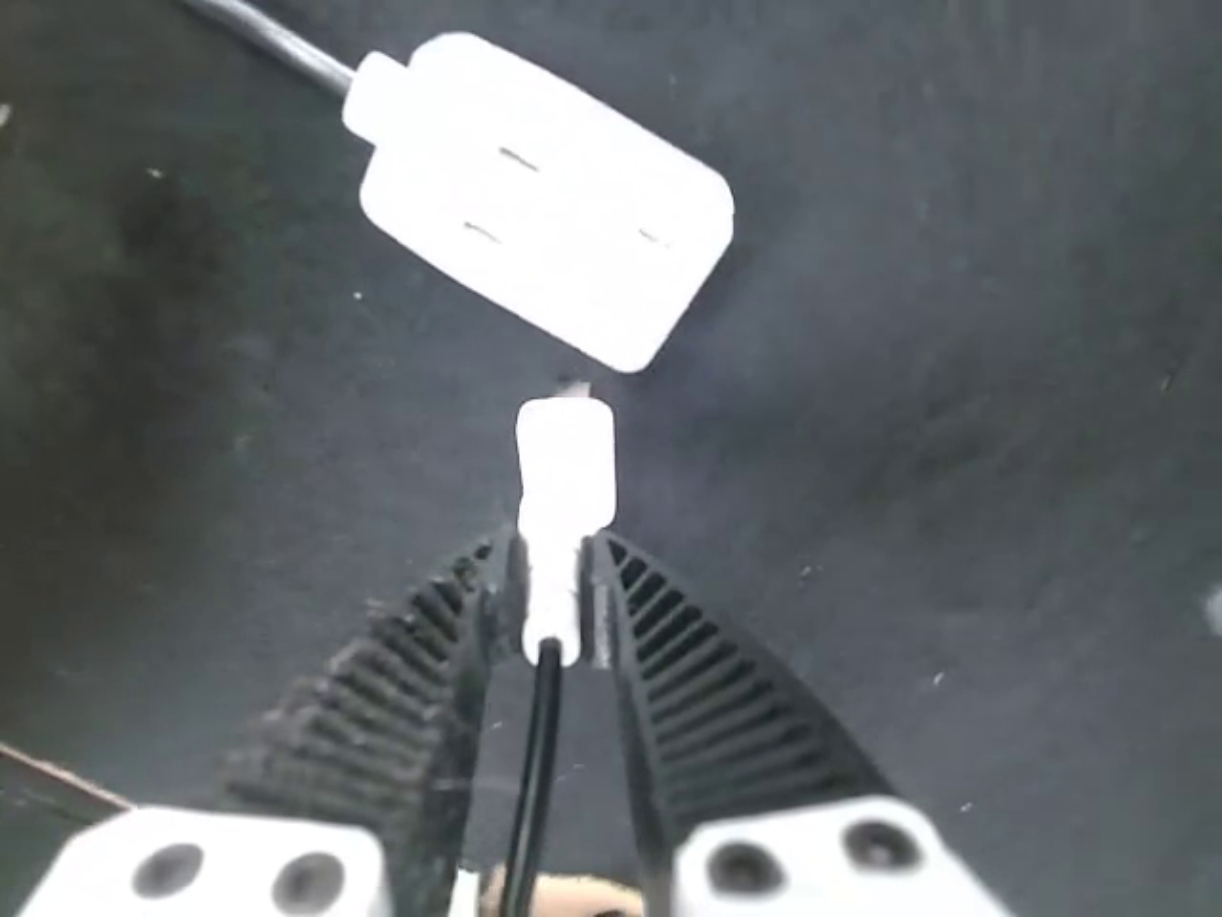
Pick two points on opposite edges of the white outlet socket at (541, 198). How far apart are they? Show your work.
Real size ≈ 5.7 cm
Endpoints: (352, 85), (696, 291)
Size in pixels = √((696 − 352)² + (291 − 85)²) = 401 px
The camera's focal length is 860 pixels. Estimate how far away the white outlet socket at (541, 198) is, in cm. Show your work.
Distance = focal length × real size ÷ size in pixels = 860 × 5.7 ÷ 401 = 12.2 cm
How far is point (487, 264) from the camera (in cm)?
12.7
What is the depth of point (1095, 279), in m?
0.14
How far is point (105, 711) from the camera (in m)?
0.20
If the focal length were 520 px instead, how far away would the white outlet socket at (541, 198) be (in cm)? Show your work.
Distance = focal length × real size ÷ size in pixels = 520 × 5.7 ÷ 401 = 7.4 cm
